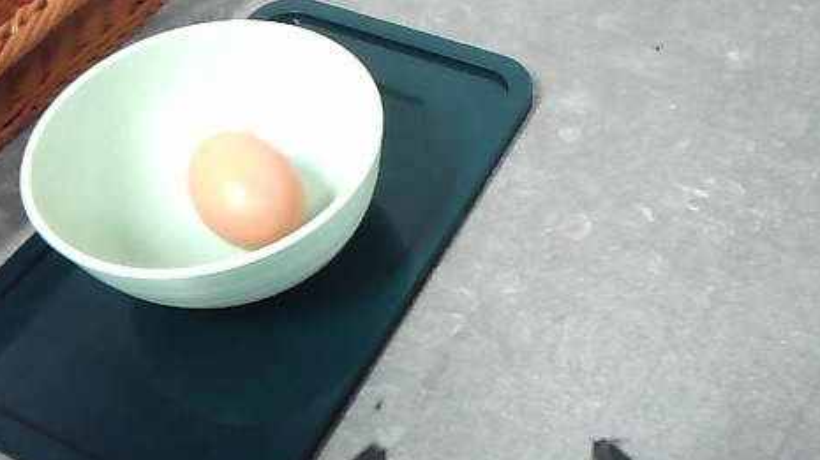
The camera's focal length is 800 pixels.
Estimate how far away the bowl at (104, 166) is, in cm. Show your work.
Actual size ≈ 13.1 cm
Edge pixels: (28, 146), (375, 177)
Apparent size = √((375 - 28)² + (177 - 146)²) = 348 px
Distance from the camera = focal length · actual size / apparent size = 800 · 13.1 / 348 = 30.1 cm
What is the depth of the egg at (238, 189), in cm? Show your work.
Actual size ≈ 4.2 cm
Edge pixels: (195, 208), (294, 166)
Apparent size = √((294 - 195)² + (208 - 166)²) = 108 px
Distance from the camera = focal length · actual size / apparent size = 800 · 4.2 / 108 = 31.1 cm
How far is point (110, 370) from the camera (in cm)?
31.1
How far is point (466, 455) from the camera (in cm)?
29.1
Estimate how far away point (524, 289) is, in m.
0.331
